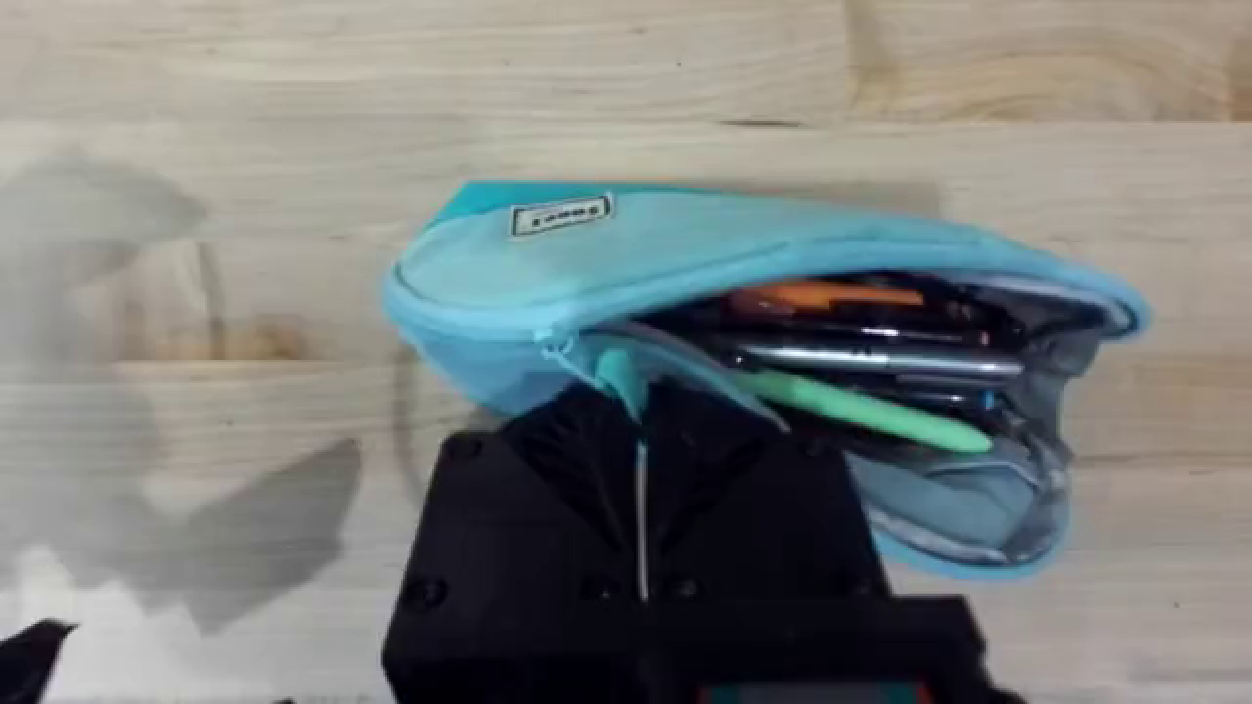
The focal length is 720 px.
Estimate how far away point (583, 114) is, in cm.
27.1
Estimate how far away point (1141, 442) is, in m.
0.287
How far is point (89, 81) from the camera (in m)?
0.265
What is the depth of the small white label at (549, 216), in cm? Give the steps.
True span ≈ 3.3 cm
Edges: (512, 222), (613, 208)
Span in pixels = sqrt((613 - 512)^2 + (222 - 208)^2) = 102 px
Depth = focal length * true span / span in pixels = 720 * 3.3 / 102 = 23.3 cm
